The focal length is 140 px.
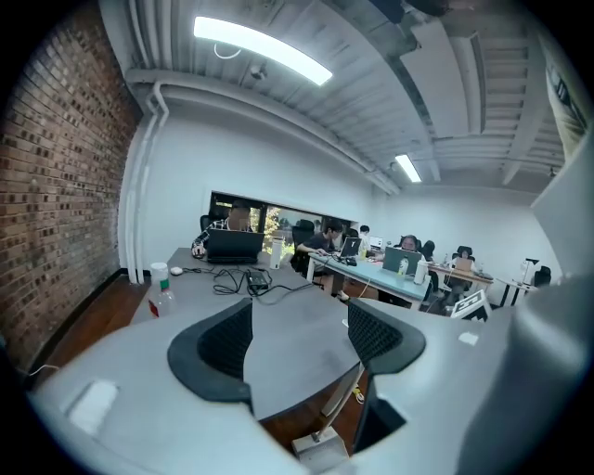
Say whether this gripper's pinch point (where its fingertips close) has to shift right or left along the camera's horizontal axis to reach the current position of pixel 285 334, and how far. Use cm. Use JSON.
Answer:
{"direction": "left", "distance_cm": 4.8}

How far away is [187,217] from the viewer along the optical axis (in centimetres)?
164.5

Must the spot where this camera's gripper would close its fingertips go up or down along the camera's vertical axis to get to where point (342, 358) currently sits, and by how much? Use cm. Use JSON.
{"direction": "down", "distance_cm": 27.7}

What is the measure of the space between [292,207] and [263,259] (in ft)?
5.35

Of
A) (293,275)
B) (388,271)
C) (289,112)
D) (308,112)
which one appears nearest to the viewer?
(293,275)

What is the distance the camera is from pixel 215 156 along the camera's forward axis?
169.3cm

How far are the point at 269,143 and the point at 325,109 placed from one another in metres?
1.06

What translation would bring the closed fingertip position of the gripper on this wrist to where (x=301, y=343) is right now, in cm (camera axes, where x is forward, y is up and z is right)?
(22.8, -25.6, -0.2)

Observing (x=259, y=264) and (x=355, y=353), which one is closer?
(x=355, y=353)

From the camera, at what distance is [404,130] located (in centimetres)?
166.9

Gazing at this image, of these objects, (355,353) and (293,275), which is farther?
(293,275)

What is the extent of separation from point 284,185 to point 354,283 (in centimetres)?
237.1

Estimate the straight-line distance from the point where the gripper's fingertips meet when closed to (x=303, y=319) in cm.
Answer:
42.0

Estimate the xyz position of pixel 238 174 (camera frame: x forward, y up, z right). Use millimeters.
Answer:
(1927, 915, -922)

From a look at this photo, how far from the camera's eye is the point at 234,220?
1.15 m

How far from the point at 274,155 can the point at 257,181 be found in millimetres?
549

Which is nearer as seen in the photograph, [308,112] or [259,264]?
[259,264]

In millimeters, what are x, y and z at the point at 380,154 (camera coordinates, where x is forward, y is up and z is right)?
(2631, 1820, 1847)

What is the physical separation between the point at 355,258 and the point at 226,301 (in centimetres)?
153.5

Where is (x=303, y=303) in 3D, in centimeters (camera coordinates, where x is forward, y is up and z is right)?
(55.3, -29.0, 1.7)

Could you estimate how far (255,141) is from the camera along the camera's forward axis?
6.394 feet

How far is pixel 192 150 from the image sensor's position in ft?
4.91

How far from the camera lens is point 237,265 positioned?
2.735ft

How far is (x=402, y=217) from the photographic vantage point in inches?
129.60

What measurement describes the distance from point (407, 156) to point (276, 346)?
102.88 inches

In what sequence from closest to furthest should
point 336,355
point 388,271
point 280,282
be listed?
point 336,355
point 280,282
point 388,271

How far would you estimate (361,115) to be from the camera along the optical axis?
1687 millimetres
